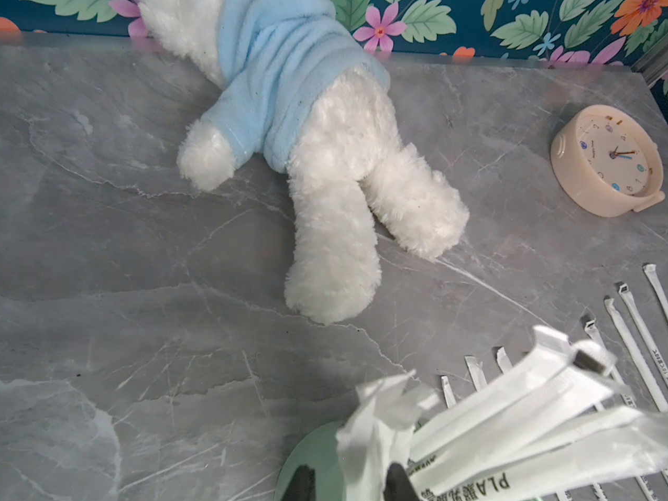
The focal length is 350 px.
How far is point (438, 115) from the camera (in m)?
0.41
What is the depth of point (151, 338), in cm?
26.2
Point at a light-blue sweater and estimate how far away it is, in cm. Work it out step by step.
Position in the image: (285, 47)
Opposite edges: (204, 115), (334, 15)
Size in pixels = √((334 - 204)² + (115 - 15)²) = 164 px
Real size ≈ 11.5 cm
Distance from the camera = focal length × real size / size in pixels = 350 × 11.5 / 164 = 24.5 cm
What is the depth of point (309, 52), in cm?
24.0
